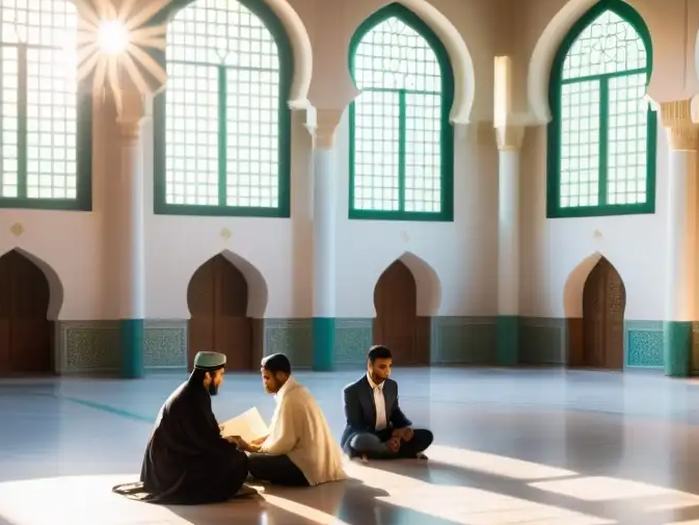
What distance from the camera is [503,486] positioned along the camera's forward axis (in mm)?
8626

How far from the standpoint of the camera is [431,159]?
2076 centimetres

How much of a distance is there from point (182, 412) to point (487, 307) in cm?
1347

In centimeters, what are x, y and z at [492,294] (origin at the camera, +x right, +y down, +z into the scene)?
(221, 50, 2117)

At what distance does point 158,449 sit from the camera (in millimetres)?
8071

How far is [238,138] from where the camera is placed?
19.3 m

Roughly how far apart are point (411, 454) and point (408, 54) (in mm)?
11532

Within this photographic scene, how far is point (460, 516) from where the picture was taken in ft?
24.7

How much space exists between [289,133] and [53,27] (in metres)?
3.61

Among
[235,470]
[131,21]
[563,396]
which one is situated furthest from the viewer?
[131,21]

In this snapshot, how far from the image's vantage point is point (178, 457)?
801 cm

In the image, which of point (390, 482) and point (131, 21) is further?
point (131, 21)

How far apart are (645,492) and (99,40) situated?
11.8 metres

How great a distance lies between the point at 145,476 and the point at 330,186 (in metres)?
11.7

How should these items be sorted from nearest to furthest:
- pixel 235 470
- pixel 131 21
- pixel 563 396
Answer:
pixel 235 470, pixel 563 396, pixel 131 21

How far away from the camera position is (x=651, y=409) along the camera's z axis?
13.8 metres

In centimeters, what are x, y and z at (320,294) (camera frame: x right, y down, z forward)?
(-41, 46, 1950)

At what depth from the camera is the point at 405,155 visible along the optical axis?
20.5 m

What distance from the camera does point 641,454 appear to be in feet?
33.2

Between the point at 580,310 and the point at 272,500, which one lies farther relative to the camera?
the point at 580,310

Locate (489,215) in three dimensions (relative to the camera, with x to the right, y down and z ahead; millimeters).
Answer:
(2153, -717, 21131)

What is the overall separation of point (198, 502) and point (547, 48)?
13.8 meters

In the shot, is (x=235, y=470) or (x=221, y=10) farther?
(x=221, y=10)
